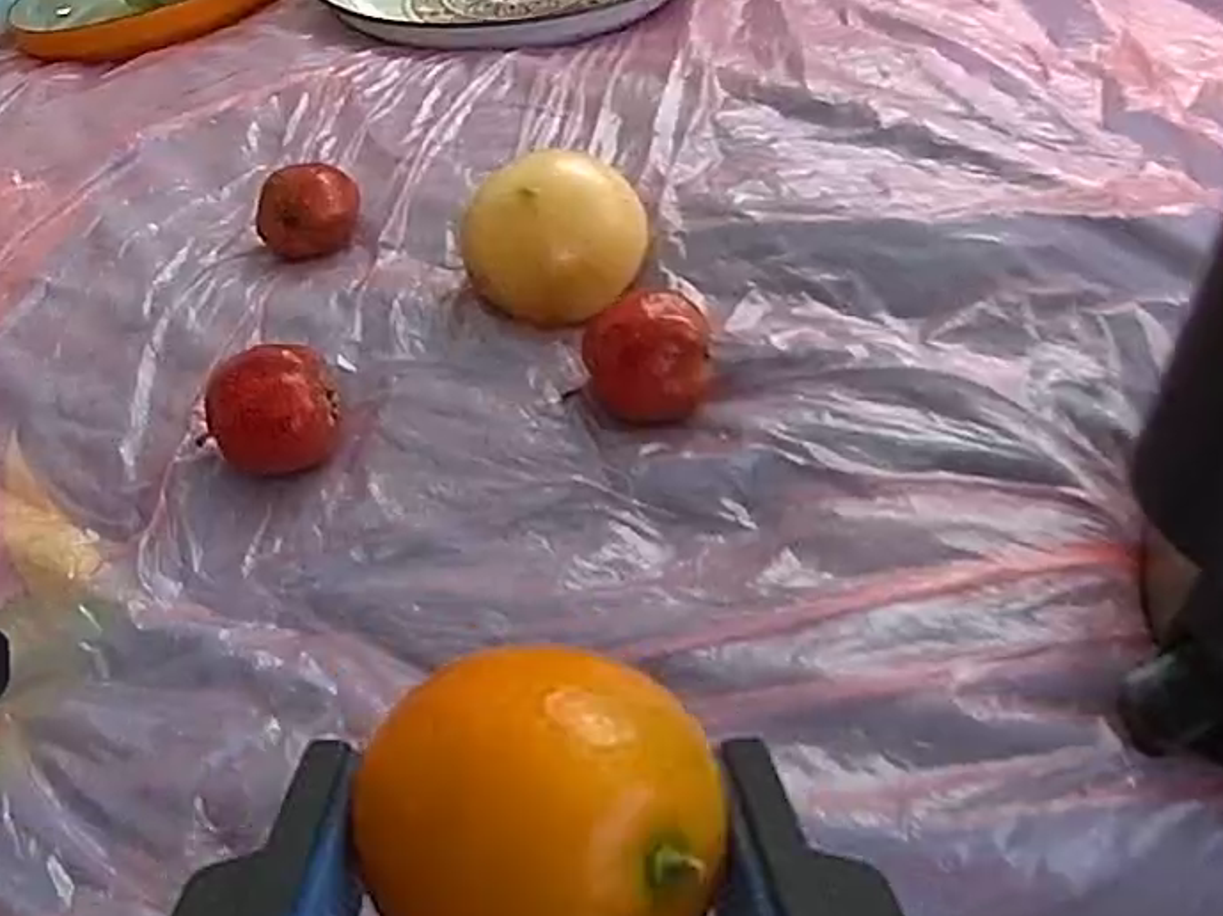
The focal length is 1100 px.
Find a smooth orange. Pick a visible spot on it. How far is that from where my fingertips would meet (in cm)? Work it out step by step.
Where the fingertips would meet: pixel (540, 787), depth: about 12.9 cm
Smooth orange: pixel (542, 822), depth: about 9.5 cm
Forward = object depth - fingertip depth = 9.5 - 12.9 = -3.4 cm
Right of the fingertips: about 0.0 cm
Down from the fingertips: about -0.6 cm
Total distance = sqrt(forward^2 + right^2 + down^2) = sqrt((-3.4)^2 + 0.0^2 + (-0.6)^2) = 3.5 cm
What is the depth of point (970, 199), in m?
0.307
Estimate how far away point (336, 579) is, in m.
0.254
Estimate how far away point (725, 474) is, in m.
0.261
